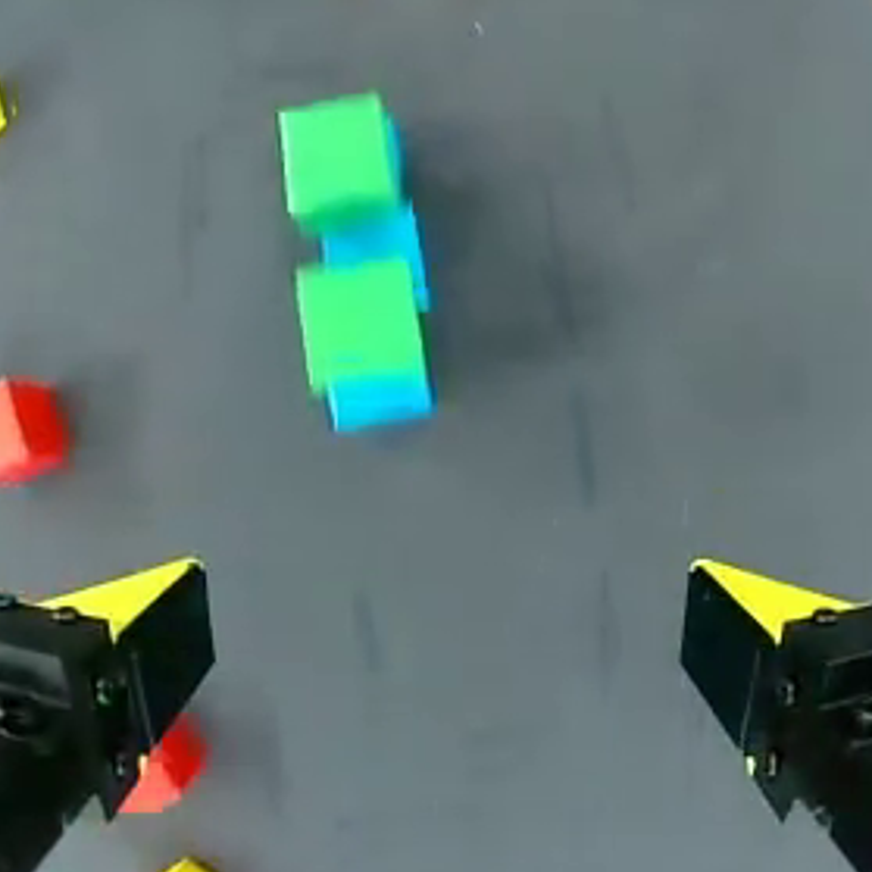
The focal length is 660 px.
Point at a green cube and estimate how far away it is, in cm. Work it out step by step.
Position in the image: (357, 307)
Edge pixels: (303, 330), (418, 313)
Size in the image = √((418 - 303)² + (330 - 313)²) = 116 px
Real size ≈ 3.0 cm
Distance = focal length · real size / size in the image = 660 · 3.0 / 116 = 17.1 cm
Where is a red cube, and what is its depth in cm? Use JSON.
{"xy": [7, 423], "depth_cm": 18.6}
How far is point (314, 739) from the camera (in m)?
0.202
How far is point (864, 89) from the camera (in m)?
0.247
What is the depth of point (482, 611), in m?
0.212
